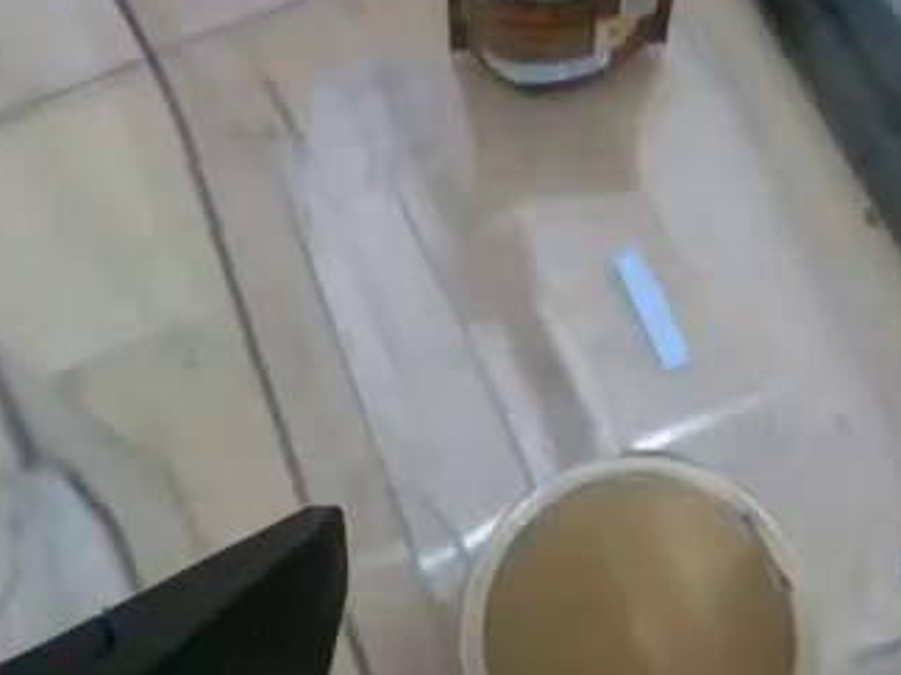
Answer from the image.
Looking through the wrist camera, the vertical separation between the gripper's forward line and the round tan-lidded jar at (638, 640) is 4 cm down.
